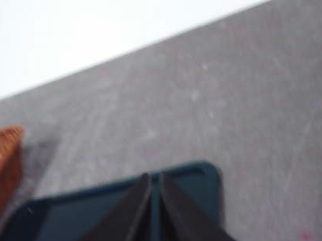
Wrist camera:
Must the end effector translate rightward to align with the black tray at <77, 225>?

No.

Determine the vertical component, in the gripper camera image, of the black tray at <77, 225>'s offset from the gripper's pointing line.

Offset is 18.9 cm down.

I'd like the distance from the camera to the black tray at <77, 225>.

Approximately 37.4 cm.

